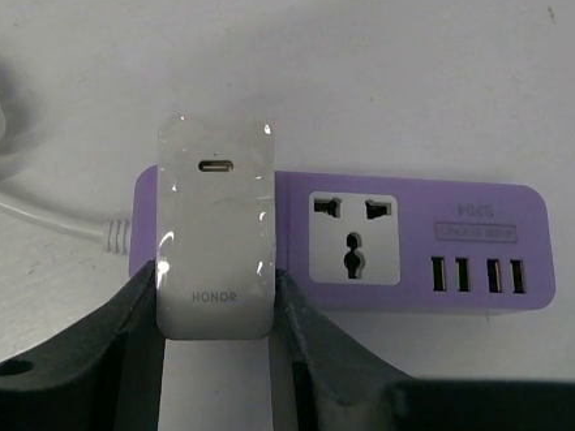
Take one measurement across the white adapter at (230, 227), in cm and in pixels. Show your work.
Actual size ≈ 3.0 cm
Endpoints: (157, 227), (274, 227)
Apparent size = 274 − 157 = 117 px
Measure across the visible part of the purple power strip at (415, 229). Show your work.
Actual size ≈ 4.8 cm
Endpoints: (412, 309), (417, 180)
Apparent size = √((417 − 412)² + (309 − 180)²) = 129 px
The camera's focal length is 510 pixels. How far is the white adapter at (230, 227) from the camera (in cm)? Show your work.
Distance = focal length × actual size ÷ apparent size = 510 × 3.0 ÷ 117 = 13.1 cm
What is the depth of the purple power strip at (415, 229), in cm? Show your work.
Distance = focal length × actual size ÷ apparent size = 510 × 4.8 ÷ 129 = 19.0 cm
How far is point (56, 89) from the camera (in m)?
0.217
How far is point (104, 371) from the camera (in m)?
0.074
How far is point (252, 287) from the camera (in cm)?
12.9
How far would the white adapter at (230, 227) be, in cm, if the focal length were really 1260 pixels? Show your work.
Distance = focal length × actual size ÷ apparent size = 1260 × 3.0 ÷ 117 = 32.3 cm
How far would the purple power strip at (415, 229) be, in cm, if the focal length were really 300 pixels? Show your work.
Distance = focal length × actual size ÷ apparent size = 300 × 4.8 ÷ 129 = 11.2 cm
